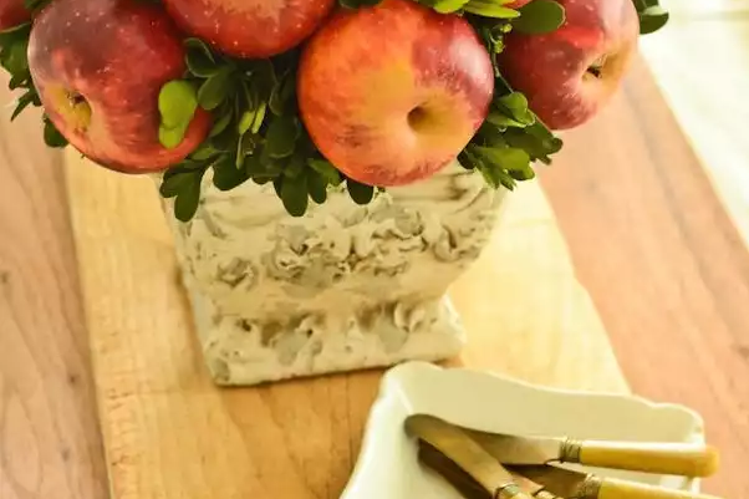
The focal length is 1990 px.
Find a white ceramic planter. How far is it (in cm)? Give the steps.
Location: (331, 276)
Edges: (192, 301), (483, 247)
Size in pixels = √((483 − 192)² + (301 − 247)²) = 296 px
Actual size ≈ 12.4 cm
Distance = focal length × actual size ÷ size in pixels = 1990 × 12.4 ÷ 296 = 83.4 cm
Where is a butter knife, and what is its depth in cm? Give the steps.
Location: (604, 454)
Edges: (467, 432), (718, 462)
Size in pixels = √((718 − 467)² + (462 − 432)²) = 253 px
Actual size ≈ 10.4 cm
Distance = focal length × actual size ÷ size in pixels = 1990 × 10.4 ÷ 253 = 81.8 cm
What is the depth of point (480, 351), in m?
0.891
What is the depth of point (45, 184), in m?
0.968
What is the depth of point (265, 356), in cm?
85.8
